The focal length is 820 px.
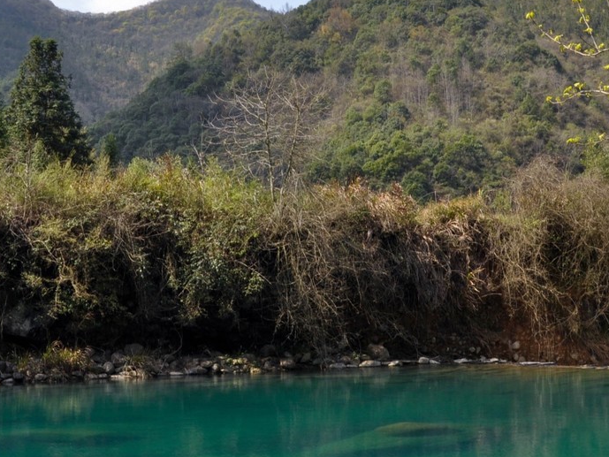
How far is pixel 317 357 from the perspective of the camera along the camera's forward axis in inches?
458

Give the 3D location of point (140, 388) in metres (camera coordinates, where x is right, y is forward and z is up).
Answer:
(-1.88, 9.57, -1.83)

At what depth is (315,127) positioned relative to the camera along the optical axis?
540 inches

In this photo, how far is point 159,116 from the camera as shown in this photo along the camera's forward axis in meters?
43.5

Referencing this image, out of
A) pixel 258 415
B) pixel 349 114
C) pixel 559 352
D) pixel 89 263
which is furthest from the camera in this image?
pixel 349 114

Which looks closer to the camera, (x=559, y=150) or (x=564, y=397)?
(x=564, y=397)

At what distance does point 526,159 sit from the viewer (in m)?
33.4

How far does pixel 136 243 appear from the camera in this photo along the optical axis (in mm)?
10943

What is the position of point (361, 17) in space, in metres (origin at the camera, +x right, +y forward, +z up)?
(3.67, 51.83, 13.50)

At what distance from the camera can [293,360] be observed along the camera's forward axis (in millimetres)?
11540

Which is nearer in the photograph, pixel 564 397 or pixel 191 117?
pixel 564 397

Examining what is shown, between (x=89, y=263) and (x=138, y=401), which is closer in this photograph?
(x=138, y=401)

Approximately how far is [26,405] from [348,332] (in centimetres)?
525

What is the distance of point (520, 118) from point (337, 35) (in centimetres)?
1642

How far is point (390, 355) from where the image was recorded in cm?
1232

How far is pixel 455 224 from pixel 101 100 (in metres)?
66.2

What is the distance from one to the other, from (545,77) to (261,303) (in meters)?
34.2

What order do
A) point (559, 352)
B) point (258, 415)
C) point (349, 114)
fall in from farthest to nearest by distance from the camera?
1. point (349, 114)
2. point (559, 352)
3. point (258, 415)

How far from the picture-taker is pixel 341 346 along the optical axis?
11.9 meters

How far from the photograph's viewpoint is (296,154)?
41.0 ft

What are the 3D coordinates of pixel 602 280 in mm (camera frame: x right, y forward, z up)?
(4580, 12893, -787)

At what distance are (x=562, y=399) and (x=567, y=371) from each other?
2.66 m

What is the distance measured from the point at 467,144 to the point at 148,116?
1864 cm
